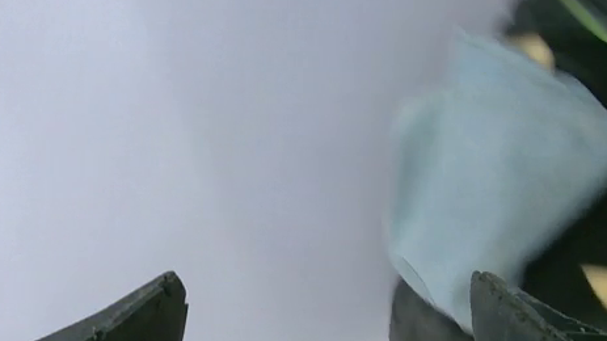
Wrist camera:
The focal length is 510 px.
The left/right displacement of the light blue cloth located at [506, 152] relative to the tool tip is 13.3 centimeters right.
The remaining forward travel before the fingers are even with the light blue cloth located at [506, 152] is 20.5 centimeters.
